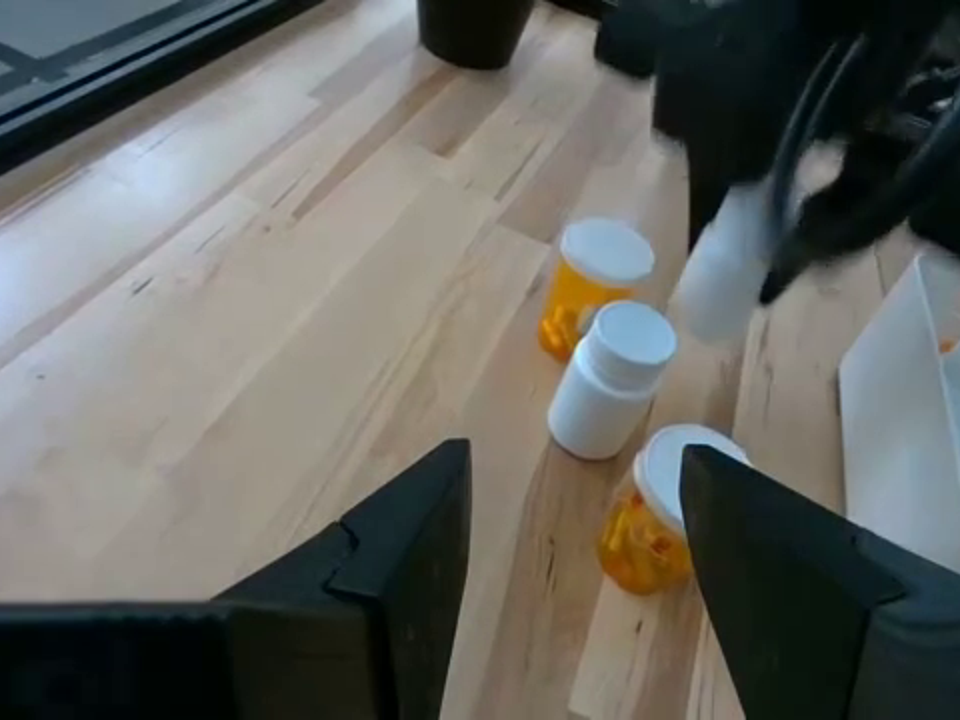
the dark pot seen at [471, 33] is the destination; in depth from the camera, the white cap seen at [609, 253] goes farther
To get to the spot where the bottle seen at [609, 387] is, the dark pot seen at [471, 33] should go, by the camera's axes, 7.9 cm to the right, 27.5 cm down and 24.1 cm back.
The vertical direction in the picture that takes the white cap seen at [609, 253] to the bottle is down.
